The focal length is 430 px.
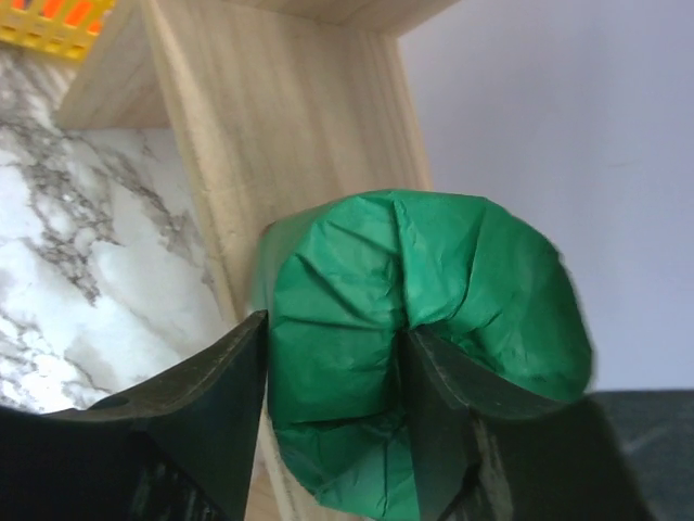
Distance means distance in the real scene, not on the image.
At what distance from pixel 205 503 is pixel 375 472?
60 millimetres

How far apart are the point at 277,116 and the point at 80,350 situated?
26.1cm

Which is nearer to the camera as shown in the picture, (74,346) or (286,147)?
(286,147)

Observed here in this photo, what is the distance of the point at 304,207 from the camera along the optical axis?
254 millimetres

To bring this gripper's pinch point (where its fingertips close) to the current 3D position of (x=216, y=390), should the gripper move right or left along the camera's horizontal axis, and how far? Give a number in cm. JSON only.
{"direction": "left", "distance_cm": 2.1}

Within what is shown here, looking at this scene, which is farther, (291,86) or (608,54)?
(608,54)

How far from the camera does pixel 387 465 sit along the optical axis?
0.12 m

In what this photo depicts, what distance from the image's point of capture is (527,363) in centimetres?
13.2

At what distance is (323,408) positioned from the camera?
122 mm

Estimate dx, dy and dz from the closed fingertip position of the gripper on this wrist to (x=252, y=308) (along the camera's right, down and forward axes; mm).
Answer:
(-45, 4, 71)

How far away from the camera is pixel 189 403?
7.3cm

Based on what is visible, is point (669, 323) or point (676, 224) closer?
point (676, 224)

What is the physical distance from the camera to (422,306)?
0.12 metres

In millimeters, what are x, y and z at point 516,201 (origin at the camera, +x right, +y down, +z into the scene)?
(171, -63, 436)

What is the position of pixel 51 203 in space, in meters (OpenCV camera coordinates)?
(-0.246, -0.049, 0.346)

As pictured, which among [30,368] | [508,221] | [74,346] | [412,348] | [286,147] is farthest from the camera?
[74,346]

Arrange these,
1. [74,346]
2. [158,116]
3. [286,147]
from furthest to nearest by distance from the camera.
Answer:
[158,116] > [74,346] > [286,147]

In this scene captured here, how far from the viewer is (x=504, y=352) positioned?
131 mm

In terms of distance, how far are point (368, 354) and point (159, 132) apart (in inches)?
14.93

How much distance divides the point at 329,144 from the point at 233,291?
11.6cm

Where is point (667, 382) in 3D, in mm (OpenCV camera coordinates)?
(314, 118, 416)

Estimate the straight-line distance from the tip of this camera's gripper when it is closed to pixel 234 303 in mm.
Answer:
86

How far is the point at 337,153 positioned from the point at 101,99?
0.615 ft

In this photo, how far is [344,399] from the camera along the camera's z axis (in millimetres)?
123

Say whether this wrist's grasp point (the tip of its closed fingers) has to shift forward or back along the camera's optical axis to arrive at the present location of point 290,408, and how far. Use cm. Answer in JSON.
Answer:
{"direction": "back", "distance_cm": 2.6}

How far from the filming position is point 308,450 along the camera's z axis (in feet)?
0.40

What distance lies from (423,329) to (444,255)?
24 mm
